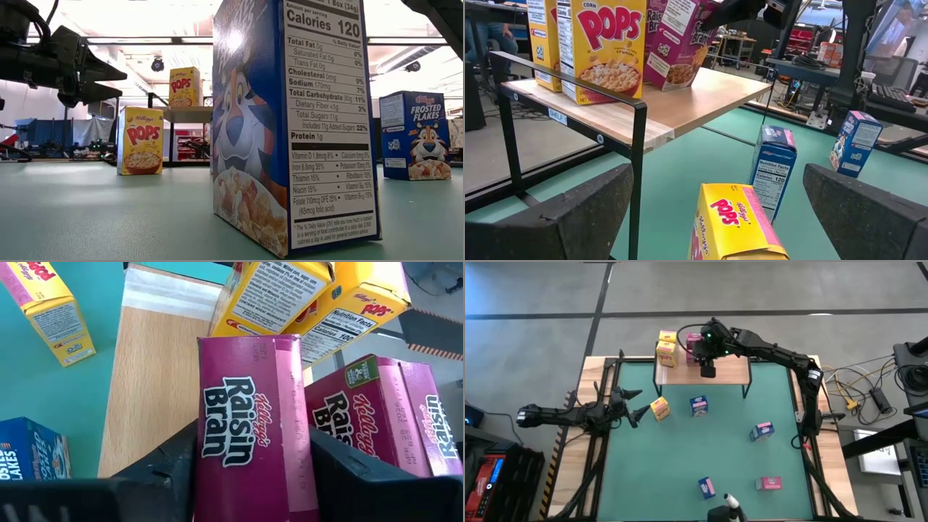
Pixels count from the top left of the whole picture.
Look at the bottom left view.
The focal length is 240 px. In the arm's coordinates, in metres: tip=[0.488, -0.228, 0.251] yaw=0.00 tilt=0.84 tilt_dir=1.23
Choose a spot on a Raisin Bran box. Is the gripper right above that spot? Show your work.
Raisin Bran box: at (249, 428)
Going straight down, the gripper lands at: (260, 430)
Error right in the image: about -0.017 m
Error up in the image: about -0.007 m
Image right, in the arm's axes = (cos(yaw), sin(yaw)) = (cos(0.00), sin(0.00)) = (1.000, 0.000)
Image up, in the arm's axes = (-sin(yaw), cos(yaw)) = (0.000, 1.000)
Move = error right * image right + error up * image up = -0.017 * (1.000, 0.000) + (-0.007) * (0.000, 1.000) = (-0.017, -0.007) m
New position = tip + move = (0.488, -0.228) + (-0.017, -0.007) = (0.471, -0.235) m
Length of the move = sqrt((-0.017)^2 + (-0.007)^2) = 0.018 m
Lined up (within 0.02 m)? 0.018 < 0.02, so yes
